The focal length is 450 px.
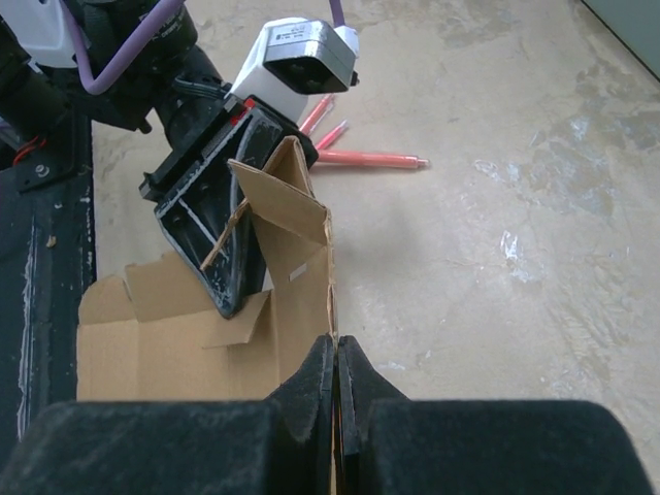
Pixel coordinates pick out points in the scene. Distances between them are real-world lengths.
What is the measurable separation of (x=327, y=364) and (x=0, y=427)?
15.61 inches

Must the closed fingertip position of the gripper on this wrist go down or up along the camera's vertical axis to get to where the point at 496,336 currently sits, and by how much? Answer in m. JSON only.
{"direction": "down", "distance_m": 0.037}

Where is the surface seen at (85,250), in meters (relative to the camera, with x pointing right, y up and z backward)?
(-0.242, -0.003, -0.448)

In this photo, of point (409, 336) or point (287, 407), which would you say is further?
point (409, 336)

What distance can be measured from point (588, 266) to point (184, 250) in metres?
0.288

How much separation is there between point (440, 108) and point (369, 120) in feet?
0.228

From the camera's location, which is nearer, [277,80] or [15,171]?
[277,80]

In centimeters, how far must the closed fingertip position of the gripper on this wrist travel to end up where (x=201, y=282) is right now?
15.2

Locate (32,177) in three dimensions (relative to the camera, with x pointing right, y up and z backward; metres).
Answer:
(-0.328, 0.077, -0.500)

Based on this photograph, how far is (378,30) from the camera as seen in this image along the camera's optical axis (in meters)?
0.501

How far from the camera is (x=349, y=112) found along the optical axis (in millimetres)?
454

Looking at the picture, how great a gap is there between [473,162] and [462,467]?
1.285ft

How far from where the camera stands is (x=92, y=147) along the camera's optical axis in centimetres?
52.2

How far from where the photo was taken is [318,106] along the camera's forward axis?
1.507 ft

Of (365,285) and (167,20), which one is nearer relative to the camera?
(167,20)

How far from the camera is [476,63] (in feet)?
1.460

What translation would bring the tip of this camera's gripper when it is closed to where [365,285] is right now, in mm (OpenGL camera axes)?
(27, -2, -216)

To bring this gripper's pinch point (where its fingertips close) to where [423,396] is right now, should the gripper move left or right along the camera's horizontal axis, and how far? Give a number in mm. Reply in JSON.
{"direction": "right", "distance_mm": 64}

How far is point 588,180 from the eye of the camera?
35.9cm

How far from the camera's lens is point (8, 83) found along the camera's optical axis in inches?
18.31

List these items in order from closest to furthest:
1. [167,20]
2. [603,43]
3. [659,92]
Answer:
[167,20]
[659,92]
[603,43]

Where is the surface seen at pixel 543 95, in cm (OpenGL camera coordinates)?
(19.9, 14.1, -40.8)

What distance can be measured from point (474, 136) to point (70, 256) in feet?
1.333

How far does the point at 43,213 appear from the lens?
481 millimetres

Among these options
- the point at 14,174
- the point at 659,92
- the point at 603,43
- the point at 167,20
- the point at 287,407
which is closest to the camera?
the point at 287,407

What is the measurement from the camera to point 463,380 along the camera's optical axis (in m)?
0.313

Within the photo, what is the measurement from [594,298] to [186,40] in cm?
33.5
